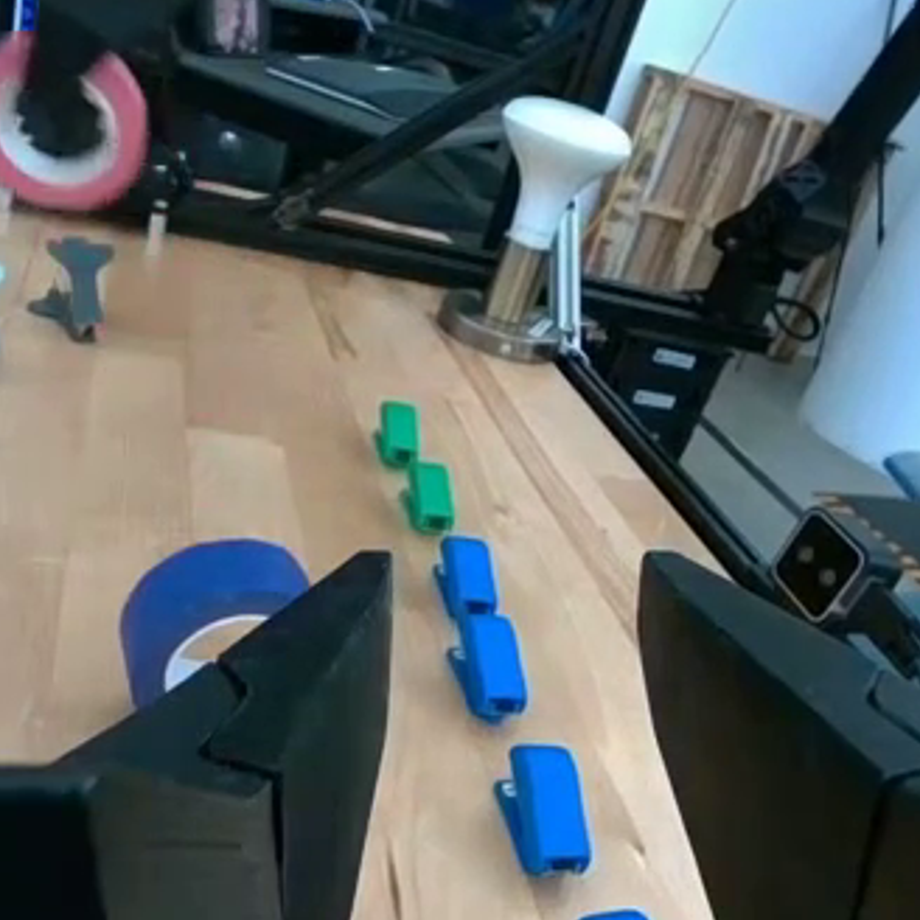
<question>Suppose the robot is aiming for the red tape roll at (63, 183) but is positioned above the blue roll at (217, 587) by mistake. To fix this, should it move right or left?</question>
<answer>left</answer>
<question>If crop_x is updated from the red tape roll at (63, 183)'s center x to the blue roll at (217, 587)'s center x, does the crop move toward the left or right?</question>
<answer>right</answer>
